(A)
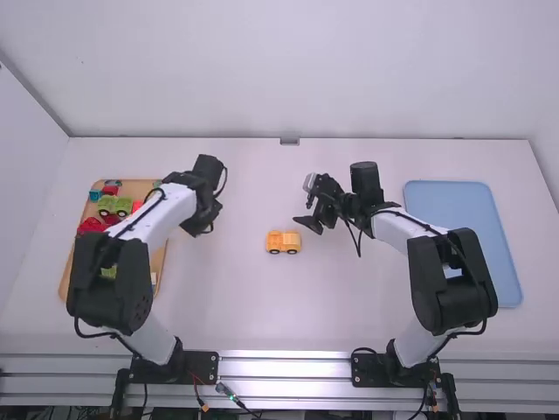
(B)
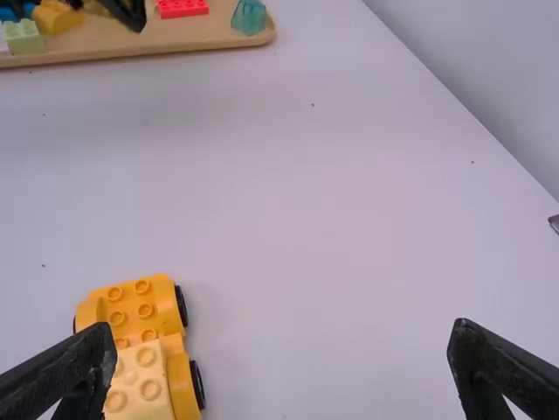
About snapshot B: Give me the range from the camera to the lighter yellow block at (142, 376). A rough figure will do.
17 cm
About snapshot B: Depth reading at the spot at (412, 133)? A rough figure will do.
36 cm
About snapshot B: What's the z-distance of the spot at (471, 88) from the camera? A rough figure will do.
42 cm
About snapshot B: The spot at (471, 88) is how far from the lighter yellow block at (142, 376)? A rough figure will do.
46 cm
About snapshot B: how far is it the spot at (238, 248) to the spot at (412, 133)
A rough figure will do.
23 cm
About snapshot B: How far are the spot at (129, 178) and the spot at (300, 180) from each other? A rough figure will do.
15 cm
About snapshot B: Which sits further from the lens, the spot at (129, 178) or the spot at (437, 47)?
the spot at (437, 47)
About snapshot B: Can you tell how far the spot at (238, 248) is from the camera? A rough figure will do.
26 cm
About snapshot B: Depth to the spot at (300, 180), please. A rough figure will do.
31 cm
